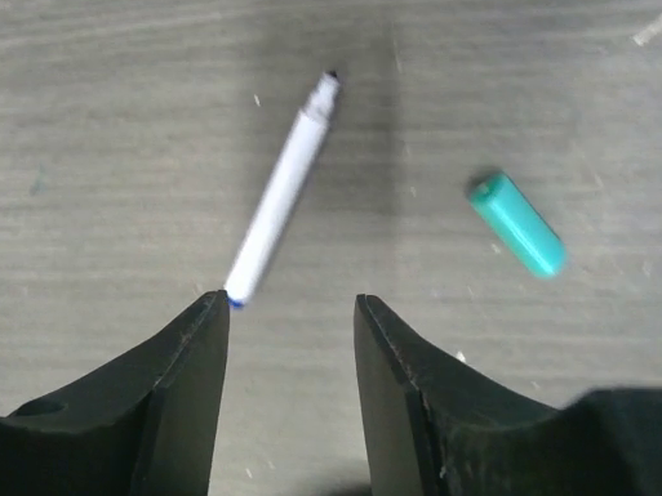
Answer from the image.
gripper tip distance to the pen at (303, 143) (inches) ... 1.9
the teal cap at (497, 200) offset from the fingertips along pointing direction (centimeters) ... 2.5
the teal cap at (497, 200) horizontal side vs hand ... right
